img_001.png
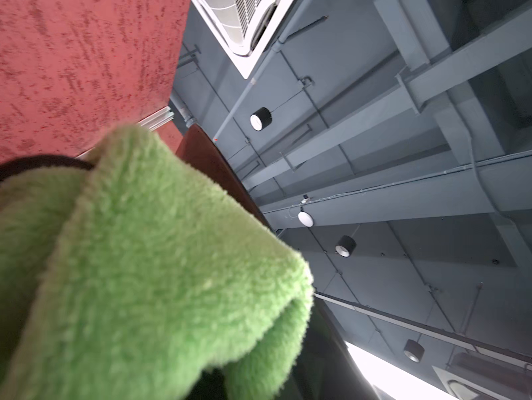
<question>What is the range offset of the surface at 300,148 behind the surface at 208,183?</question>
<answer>2.49 meters.</answer>
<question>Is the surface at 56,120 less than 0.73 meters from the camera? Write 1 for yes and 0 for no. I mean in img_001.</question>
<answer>1</answer>
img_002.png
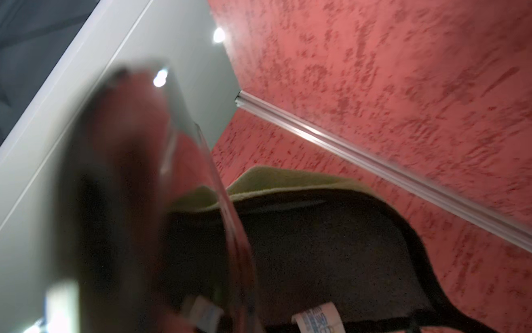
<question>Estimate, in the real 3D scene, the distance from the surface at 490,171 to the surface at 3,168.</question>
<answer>1.92 meters.</answer>
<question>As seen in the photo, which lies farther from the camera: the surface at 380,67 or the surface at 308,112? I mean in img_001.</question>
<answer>The surface at 308,112.</answer>
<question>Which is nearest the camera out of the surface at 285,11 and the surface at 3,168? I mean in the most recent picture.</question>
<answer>The surface at 285,11.</answer>
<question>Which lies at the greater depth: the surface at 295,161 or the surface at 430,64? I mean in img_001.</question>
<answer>The surface at 295,161.</answer>
